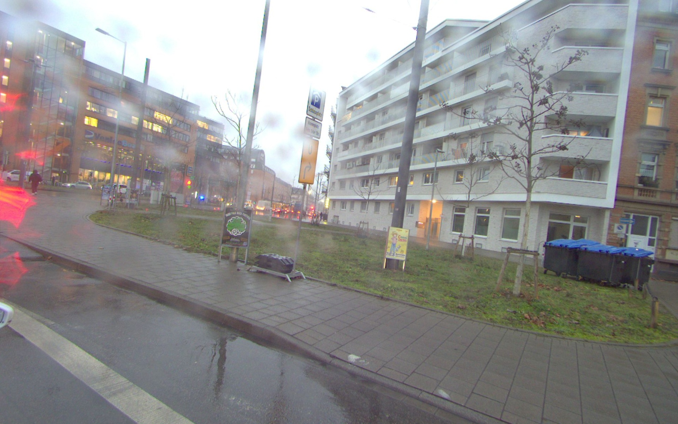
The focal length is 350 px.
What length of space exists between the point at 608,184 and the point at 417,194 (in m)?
16.6

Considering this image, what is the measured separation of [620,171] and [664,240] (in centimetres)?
516

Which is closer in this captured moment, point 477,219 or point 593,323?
point 593,323

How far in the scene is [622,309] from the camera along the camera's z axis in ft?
27.9

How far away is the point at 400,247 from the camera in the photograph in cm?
1016

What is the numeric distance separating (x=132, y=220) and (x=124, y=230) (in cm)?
484

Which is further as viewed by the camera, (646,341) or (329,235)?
(329,235)

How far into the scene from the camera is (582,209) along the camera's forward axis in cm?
2400

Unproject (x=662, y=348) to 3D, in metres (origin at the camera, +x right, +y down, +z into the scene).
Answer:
(5.03, 1.91, 5.45)

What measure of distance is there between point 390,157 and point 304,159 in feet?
121

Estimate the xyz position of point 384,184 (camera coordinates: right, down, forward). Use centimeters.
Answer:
(540, -437, 4286)

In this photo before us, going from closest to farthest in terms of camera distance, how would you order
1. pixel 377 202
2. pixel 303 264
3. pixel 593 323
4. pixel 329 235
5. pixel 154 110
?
pixel 593 323 → pixel 303 264 → pixel 154 110 → pixel 329 235 → pixel 377 202

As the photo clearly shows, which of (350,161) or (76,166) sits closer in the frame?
(350,161)

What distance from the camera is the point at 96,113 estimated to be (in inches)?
3101

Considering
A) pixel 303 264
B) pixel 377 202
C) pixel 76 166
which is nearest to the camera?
pixel 303 264

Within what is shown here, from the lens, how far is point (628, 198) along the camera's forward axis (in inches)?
886

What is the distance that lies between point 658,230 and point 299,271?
26425 mm

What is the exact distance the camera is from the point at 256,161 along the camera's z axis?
6.85 meters

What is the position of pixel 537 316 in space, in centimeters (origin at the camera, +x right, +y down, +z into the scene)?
(353, 164, 624)

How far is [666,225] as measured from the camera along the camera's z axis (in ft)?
74.3

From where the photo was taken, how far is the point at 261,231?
57.7 ft

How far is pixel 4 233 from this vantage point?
28.7ft

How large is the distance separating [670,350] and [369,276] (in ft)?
18.1
